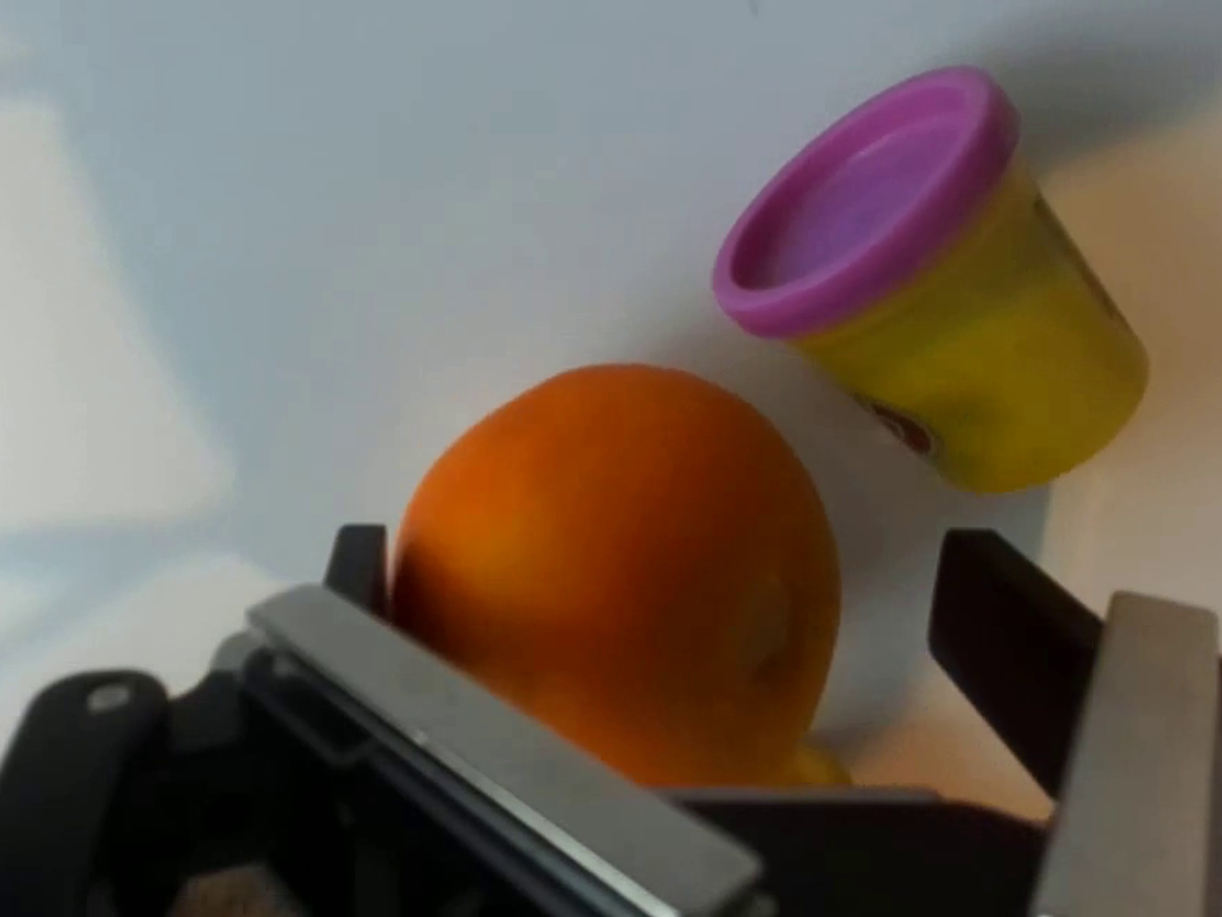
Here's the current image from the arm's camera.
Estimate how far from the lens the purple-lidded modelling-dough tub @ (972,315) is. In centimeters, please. around 14.7 centimeters
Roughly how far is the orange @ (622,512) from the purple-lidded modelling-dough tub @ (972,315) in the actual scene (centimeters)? around 5.8 centimeters
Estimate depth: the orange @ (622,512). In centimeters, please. around 14.7 centimeters
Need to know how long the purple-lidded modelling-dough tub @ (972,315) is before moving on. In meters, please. around 0.067 meters
